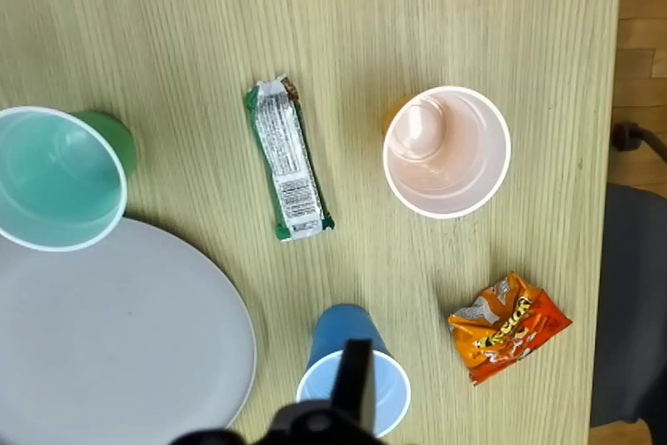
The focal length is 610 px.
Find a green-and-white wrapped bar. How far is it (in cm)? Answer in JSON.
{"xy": [287, 158], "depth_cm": 50.2}
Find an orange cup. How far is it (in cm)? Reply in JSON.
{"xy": [460, 158], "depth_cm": 50.6}
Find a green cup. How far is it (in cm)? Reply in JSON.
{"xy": [46, 177], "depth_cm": 44.9}
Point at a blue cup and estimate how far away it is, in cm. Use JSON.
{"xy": [396, 389], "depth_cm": 52.2}
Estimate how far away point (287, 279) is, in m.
0.572
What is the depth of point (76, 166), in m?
0.477
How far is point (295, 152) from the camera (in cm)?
50.1
